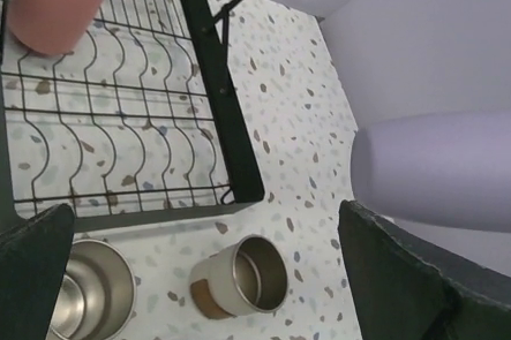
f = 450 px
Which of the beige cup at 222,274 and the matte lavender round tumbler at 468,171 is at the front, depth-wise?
the matte lavender round tumbler
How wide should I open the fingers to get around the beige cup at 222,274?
7.0 centimetres
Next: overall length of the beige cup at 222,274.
10.3 centimetres
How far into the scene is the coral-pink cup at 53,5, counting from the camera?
41.4 centimetres
